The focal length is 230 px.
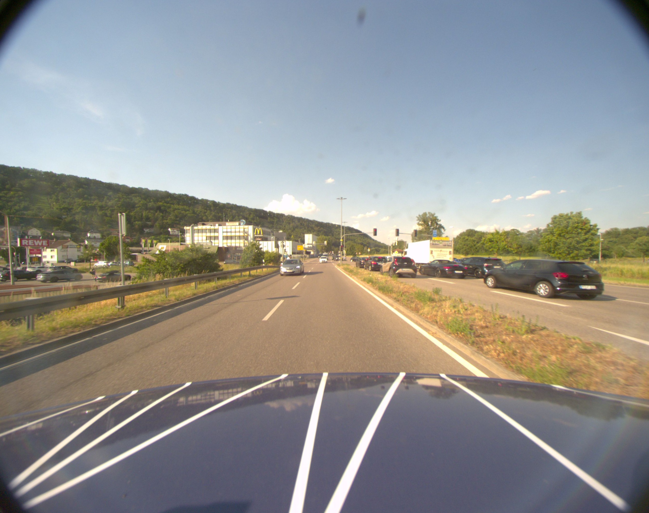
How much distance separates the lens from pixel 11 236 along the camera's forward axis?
12.0 metres

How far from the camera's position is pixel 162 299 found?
28.1 ft

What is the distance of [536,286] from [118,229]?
14.2 m

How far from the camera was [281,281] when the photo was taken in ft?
51.8

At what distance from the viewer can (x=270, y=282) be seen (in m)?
15.6

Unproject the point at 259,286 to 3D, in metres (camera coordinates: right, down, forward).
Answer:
(-3.82, 1.60, 13.13)

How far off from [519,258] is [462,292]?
56450 millimetres

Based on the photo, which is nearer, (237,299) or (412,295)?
(412,295)

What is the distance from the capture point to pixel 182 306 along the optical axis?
806 cm

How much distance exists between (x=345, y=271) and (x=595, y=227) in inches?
1440

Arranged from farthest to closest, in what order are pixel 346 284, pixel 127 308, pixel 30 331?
1. pixel 346 284
2. pixel 127 308
3. pixel 30 331

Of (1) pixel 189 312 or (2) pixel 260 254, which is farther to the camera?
(2) pixel 260 254

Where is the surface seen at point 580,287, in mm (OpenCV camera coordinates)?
(8537, 959, 7638)

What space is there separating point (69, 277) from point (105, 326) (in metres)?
43.0

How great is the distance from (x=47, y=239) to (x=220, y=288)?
66758 mm

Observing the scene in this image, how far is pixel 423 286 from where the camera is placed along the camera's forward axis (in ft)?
39.4

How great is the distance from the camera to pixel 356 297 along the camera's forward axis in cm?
897

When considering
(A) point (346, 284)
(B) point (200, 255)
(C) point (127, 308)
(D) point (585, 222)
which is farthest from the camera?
(D) point (585, 222)

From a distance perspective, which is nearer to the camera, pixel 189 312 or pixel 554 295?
pixel 189 312

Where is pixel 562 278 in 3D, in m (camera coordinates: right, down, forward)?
(8.14, 0.68, 7.82)

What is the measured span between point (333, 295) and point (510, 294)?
24.7 feet

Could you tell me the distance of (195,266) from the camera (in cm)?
1565

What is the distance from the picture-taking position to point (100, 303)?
5.66 meters
